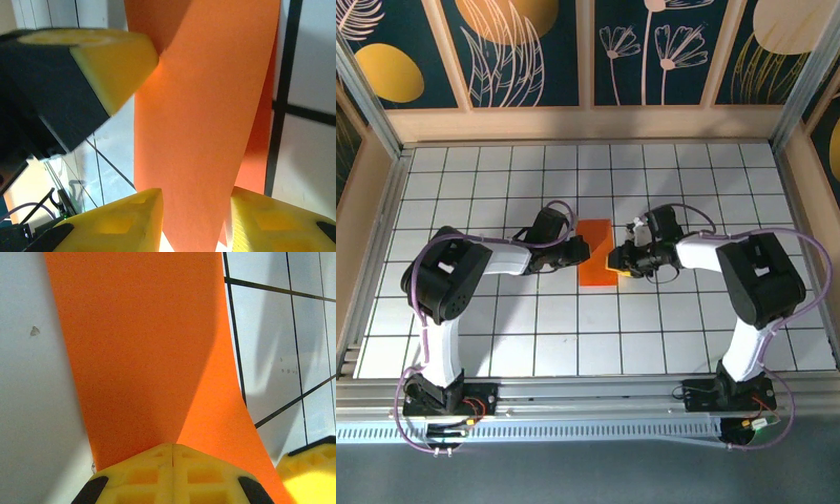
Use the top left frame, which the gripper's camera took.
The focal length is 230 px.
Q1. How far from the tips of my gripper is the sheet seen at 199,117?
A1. 37 mm

